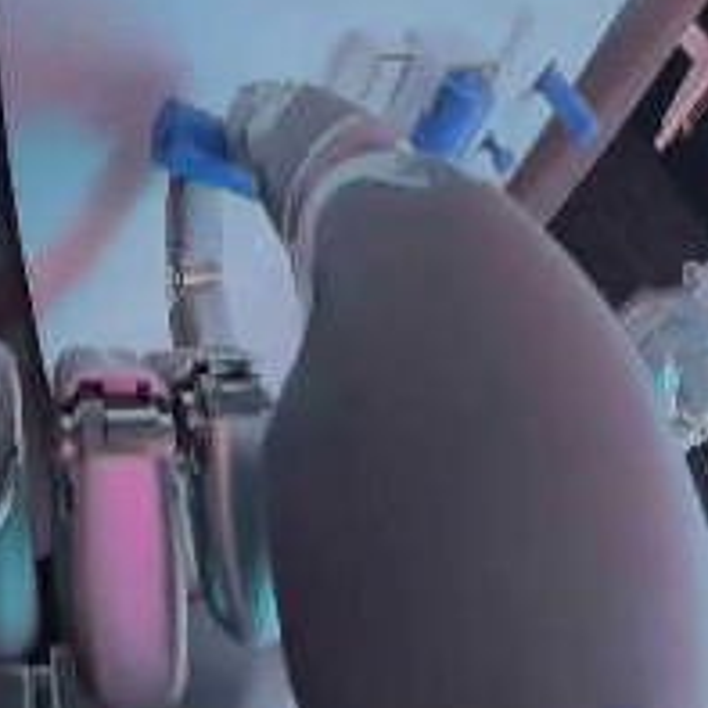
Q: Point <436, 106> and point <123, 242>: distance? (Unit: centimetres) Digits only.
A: 12.4
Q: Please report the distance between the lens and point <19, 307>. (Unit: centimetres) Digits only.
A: 13.3
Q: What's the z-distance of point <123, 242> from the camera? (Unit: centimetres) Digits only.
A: 14.6
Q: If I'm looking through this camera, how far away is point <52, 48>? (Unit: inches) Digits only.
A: 3.3
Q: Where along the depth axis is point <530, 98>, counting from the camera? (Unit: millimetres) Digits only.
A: 289
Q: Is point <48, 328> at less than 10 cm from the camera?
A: no
